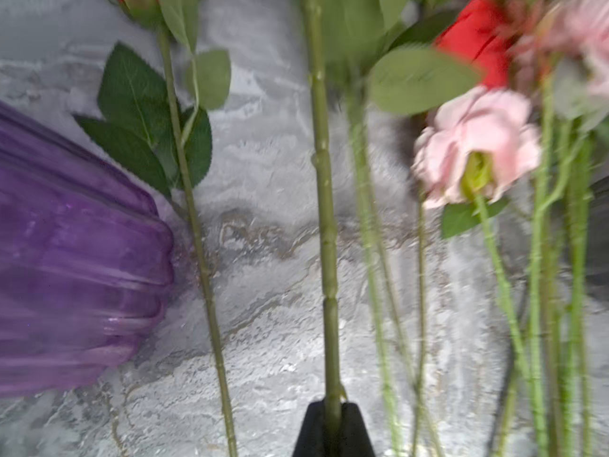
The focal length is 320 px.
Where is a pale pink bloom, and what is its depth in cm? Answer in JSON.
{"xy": [482, 121], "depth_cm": 17.8}
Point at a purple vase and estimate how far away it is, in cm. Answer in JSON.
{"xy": [31, 243], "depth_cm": 9.1}
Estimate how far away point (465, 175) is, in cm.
19.6
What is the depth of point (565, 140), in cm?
18.5
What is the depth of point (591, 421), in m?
0.22
